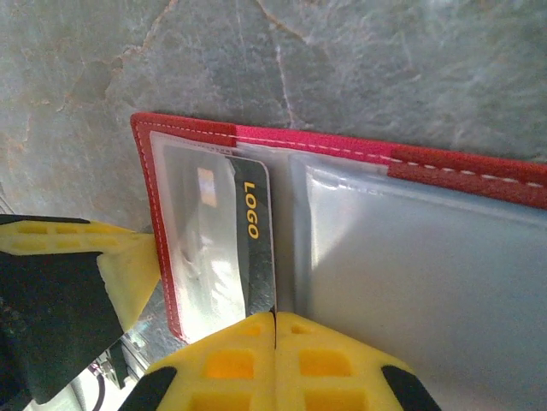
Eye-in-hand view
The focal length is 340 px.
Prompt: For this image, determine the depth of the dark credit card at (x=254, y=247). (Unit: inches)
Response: It's 3.6 in away.

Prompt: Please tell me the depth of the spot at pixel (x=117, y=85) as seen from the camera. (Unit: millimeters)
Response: I'd say 134 mm.

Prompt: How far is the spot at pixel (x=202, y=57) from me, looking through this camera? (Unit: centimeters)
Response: It's about 9.5 cm away.

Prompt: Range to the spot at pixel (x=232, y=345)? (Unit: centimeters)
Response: Depth: 7.2 cm.

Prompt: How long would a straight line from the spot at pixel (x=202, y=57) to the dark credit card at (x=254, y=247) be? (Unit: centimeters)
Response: approx 5.6 cm

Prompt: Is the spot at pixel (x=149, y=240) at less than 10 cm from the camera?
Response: no

